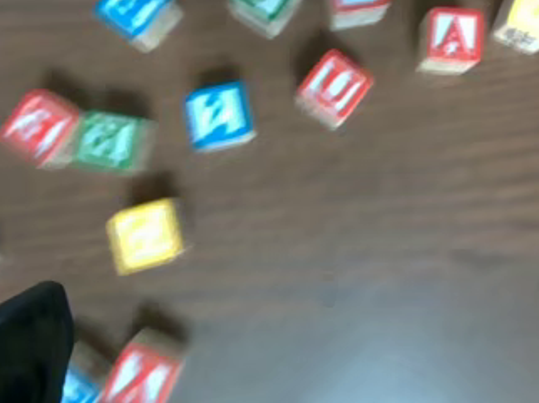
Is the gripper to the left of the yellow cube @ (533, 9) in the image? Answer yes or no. Yes.
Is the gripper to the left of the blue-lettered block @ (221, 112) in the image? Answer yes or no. No.
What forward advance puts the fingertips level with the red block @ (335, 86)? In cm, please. Roughly 20.6 cm.
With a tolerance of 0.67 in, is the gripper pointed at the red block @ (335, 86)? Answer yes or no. No.
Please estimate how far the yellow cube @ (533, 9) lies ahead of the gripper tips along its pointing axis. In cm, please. Roughly 23.5 cm.
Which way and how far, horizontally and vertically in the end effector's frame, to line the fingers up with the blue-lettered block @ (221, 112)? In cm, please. Left: 5.4 cm / down: 5.2 cm.
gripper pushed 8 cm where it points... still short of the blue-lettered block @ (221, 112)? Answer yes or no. Yes.
